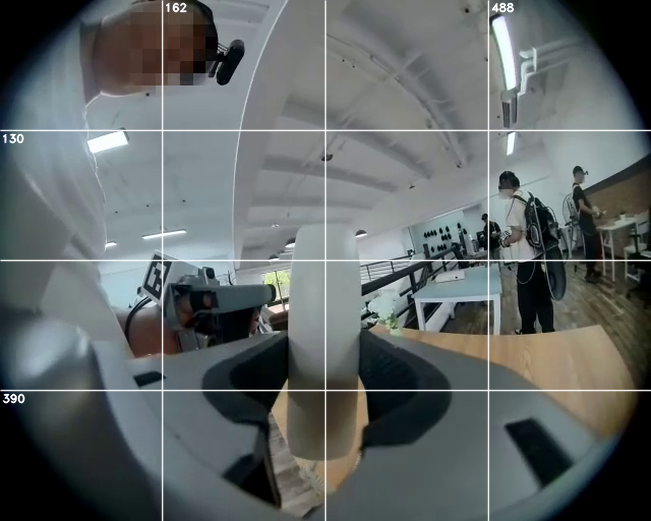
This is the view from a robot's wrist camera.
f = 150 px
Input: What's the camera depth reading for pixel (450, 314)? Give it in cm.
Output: Maybe 191 cm.
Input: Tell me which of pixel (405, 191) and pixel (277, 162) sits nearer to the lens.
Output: Pretty sure it's pixel (277, 162).
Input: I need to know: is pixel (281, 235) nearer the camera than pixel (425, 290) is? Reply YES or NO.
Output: NO
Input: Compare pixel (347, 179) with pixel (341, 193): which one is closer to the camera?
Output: It looks like pixel (347, 179) is nearer.
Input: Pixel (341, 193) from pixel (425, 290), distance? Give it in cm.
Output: My estimate is 470 cm.
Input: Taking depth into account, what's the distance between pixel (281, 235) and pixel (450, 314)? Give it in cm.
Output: 670 cm
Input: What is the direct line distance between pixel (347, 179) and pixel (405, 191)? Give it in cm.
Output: It comes to 299 cm.
